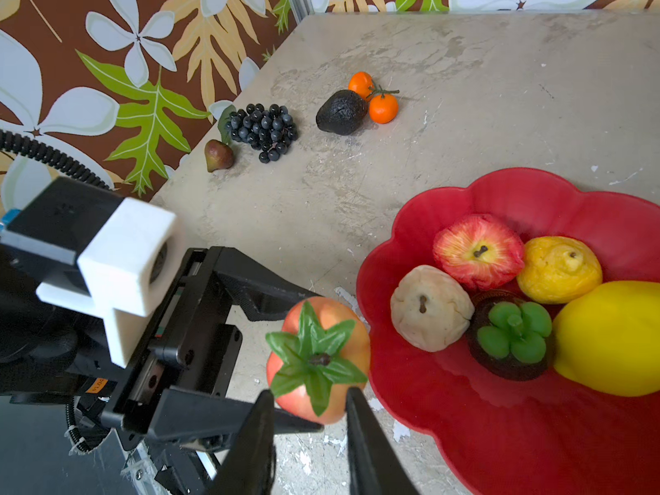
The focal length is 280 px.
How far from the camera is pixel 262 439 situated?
0.245 feet

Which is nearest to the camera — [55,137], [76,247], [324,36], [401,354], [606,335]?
[76,247]

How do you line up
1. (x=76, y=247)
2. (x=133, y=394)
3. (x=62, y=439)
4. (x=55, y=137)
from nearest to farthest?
1. (x=76, y=247)
2. (x=133, y=394)
3. (x=62, y=439)
4. (x=55, y=137)

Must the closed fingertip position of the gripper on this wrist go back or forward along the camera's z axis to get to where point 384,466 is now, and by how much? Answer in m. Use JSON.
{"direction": "back", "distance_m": 0.031}

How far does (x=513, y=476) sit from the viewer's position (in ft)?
0.675

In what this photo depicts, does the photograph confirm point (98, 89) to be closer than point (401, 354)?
No

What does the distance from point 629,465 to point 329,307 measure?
0.223m

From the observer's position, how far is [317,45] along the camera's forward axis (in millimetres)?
595

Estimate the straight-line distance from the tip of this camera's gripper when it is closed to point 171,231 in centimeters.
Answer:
7.5

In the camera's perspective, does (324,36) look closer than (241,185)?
No

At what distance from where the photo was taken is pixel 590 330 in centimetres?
21.2

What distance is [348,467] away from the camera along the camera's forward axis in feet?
0.203

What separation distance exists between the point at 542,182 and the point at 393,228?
137 millimetres

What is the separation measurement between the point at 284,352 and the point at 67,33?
0.604m

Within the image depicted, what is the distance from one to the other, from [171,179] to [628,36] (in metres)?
0.733

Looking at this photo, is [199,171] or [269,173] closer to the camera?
[269,173]

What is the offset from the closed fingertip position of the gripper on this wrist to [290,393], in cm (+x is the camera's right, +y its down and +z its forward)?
(-0.8, 0.9, 2.6)

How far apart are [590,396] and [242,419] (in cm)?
26.5

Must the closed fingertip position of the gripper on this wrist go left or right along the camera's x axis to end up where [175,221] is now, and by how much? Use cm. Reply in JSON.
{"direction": "left", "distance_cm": 5.0}

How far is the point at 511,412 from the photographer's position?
0.244 m

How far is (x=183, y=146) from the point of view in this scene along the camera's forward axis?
61.2 cm

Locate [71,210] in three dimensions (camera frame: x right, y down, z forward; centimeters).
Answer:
(-8.8, -1.2, 8.7)

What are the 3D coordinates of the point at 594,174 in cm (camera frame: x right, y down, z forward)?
(27.1, -7.1, 31.1)

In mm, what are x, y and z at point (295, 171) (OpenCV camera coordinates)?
(-58, -117, 453)

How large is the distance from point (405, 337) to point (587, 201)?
0.190m

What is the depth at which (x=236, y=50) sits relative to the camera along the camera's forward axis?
62.4 centimetres

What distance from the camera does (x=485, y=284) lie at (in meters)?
0.246
